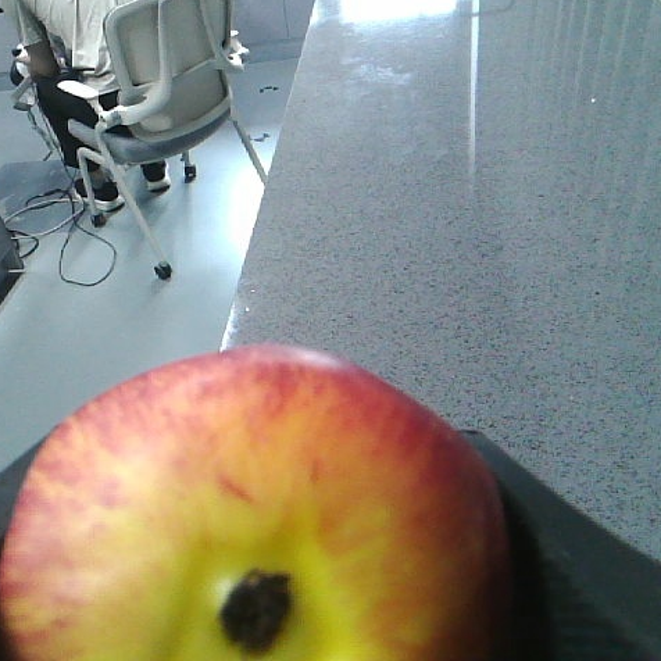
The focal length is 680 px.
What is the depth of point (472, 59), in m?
1.183
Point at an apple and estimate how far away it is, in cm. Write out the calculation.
Pixel: (260, 481)
Opposite edges: (17, 503), (501, 503)
Span in the image = 501 − 17 = 484 px
Actual span ≈ 6.1 cm
Distance from the camera = focal length × actual span ÷ span in the image = 680 × 6.1 ÷ 484 = 8.6 cm
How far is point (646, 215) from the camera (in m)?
0.763
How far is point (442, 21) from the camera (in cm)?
135.0
